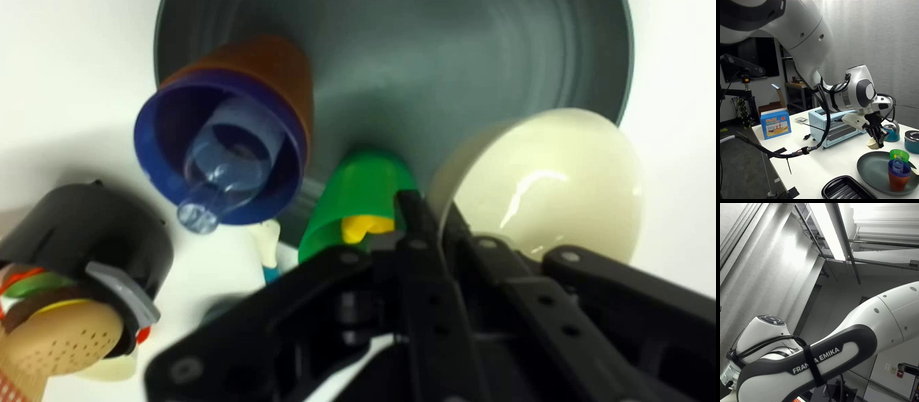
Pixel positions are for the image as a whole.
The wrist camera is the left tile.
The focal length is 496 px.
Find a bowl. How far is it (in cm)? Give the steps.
Position in the image: (561, 189)
Opposite edges: (436, 180), (642, 187)
Size in pixels = √((642 − 436)² + (187 − 180)²) = 206 px
Real size ≈ 7.0 cm
Distance from the camera = focal length × real size / size in pixels = 496 × 7.0 / 206 = 16.9 cm
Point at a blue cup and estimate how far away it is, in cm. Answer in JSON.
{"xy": [162, 131], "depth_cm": 21.8}
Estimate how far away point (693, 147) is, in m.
0.30
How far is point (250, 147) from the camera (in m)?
0.20
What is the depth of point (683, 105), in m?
0.29
